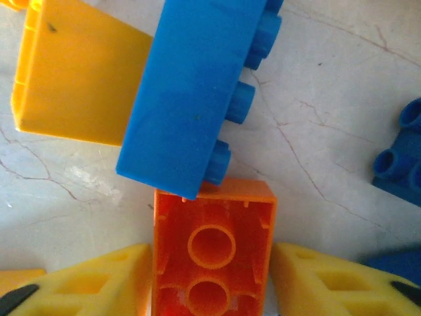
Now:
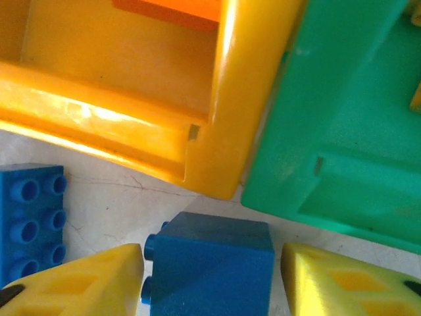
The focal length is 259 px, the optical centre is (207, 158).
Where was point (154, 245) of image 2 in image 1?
moved
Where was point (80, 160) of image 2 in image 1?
out of view
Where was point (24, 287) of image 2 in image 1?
on the gripper
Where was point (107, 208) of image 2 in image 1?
[320, 63]
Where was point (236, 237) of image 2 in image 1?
moved
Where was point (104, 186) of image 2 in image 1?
[329, 29]
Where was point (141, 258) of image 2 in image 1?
on the gripper
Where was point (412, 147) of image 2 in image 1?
out of view
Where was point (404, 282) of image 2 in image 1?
on the gripper
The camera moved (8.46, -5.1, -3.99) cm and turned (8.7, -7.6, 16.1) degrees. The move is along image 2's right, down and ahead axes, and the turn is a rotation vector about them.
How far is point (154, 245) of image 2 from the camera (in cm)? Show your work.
In image 1: it moved, so can't triangulate
Estimated depth ≈ 8.5 cm
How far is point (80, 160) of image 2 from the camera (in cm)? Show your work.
In image 1: out of view, so can't triangulate
Estimated depth ≈ 12.1 cm
